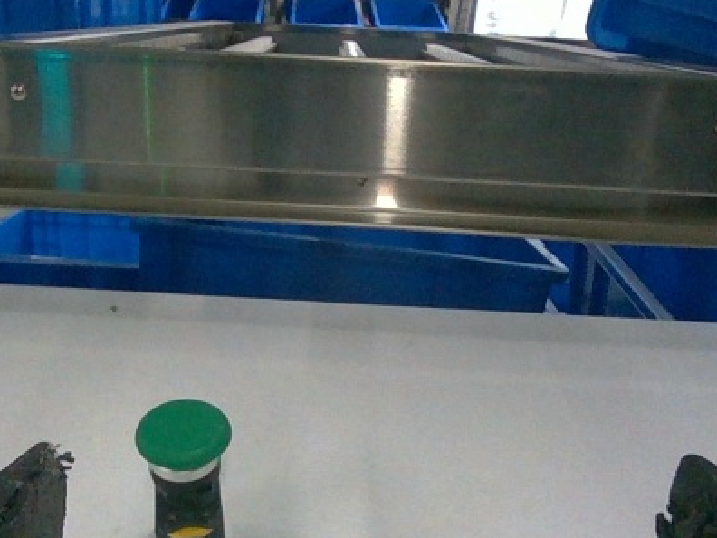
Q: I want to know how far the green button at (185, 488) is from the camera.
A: Looks like 275 mm.
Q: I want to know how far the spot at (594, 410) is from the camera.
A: Looks like 443 mm.
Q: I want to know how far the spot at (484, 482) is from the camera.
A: Looks like 380 mm.
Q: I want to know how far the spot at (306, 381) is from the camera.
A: Looks like 440 mm.
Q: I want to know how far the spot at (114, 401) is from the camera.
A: Looks like 408 mm.
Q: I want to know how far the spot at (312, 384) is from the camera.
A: Looks like 437 mm.
